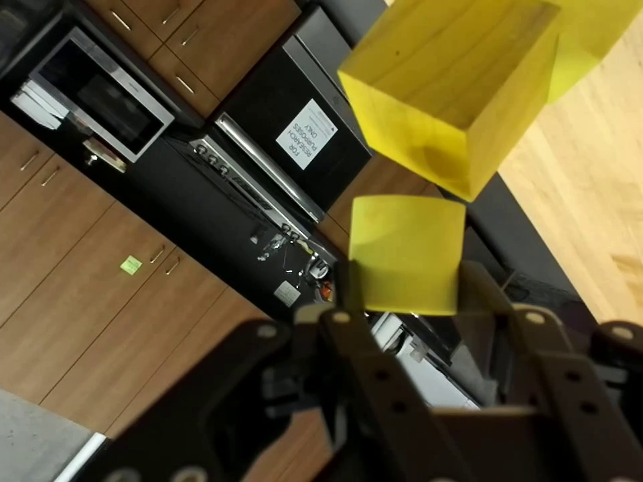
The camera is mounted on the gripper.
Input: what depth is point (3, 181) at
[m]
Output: 2.20
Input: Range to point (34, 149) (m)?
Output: 2.24
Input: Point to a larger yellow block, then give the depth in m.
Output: (422, 114), 0.15 m
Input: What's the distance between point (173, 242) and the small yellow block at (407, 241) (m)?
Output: 2.77
